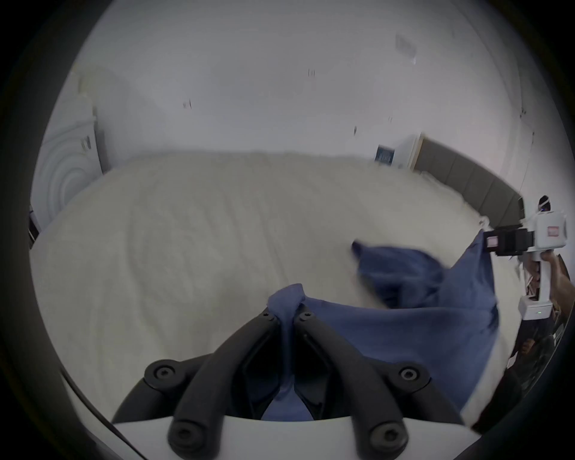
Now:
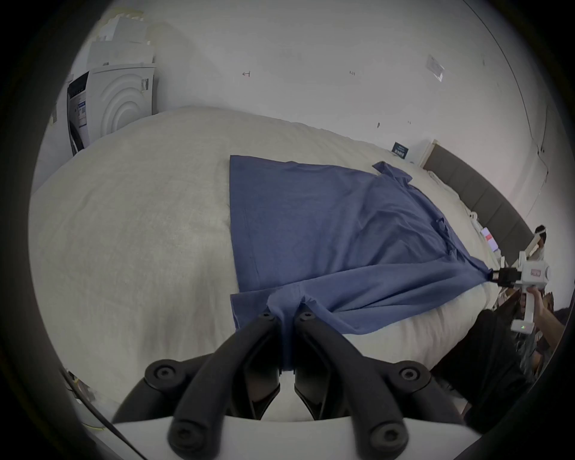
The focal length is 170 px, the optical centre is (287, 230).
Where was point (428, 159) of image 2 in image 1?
[418, 158]
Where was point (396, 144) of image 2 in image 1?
[380, 148]
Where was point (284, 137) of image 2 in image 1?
[211, 198]
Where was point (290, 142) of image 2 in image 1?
[213, 210]
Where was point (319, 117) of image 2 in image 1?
[281, 138]
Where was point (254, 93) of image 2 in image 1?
[200, 127]
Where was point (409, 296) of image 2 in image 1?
moved
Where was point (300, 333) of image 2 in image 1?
on the gripper
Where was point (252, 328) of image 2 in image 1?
on the gripper
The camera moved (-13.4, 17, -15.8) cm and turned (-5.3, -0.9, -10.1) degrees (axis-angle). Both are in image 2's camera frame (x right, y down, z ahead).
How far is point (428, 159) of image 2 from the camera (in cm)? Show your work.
In image 1: (418, 158)
Lens distortion: too large to triangulate
Estimated depth ≈ 107.6 cm
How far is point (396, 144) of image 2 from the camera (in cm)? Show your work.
In image 1: (380, 148)
Lens distortion: too large to triangulate
Estimated depth ≈ 110.3 cm
